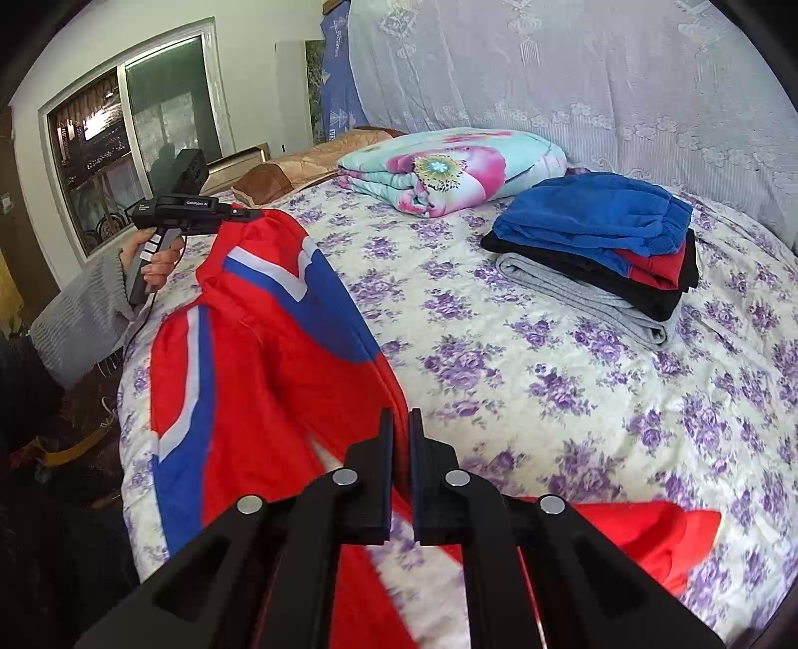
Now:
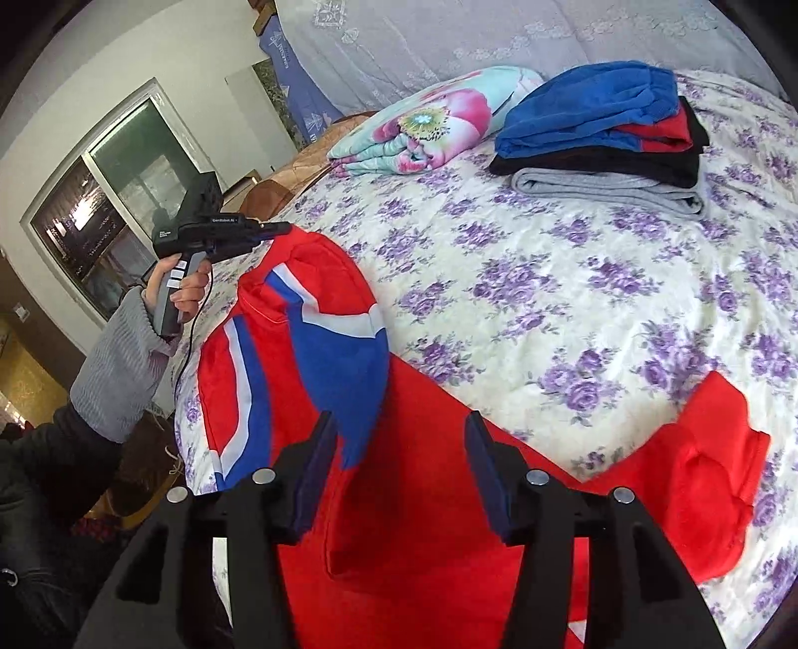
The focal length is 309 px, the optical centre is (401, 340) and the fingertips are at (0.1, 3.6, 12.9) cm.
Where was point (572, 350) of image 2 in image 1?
[492, 447]
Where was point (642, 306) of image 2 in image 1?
[568, 424]
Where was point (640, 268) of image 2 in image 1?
[580, 388]
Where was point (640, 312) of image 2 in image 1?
[564, 429]
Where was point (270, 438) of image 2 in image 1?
[210, 440]
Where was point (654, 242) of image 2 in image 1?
[605, 365]
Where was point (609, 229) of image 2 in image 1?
[568, 340]
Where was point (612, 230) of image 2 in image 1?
[570, 342]
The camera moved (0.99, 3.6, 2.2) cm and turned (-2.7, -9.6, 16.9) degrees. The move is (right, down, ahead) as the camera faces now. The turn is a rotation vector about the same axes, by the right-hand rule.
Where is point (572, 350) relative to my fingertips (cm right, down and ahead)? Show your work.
In image 1: (492, 447)
Lens distortion: too large to triangulate
Depth by eye ≈ 18.0 cm
Right of the camera ≈ 11.2 cm
Down from the camera ≈ 0.6 cm
Offset = (right, down, depth) − fingertips = (11.2, 0.6, 18.0) − (0.1, 3.6, 12.9) = (11.1, -3.0, 5.1) cm
Would the fingertips close on that exact spot? no
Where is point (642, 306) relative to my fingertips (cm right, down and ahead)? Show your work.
In image 1: (568, 424)
Lens distortion: too large to triangulate
Depth by eye ≈ 17.2 cm
Right of the camera ≈ 17.5 cm
Down from the camera ≈ -2.5 cm
Offset = (right, down, depth) − fingertips = (17.5, -2.5, 17.2) − (0.1, 3.6, 12.9) = (17.4, -6.1, 4.3) cm
Would the fingertips close on that exact spot? no
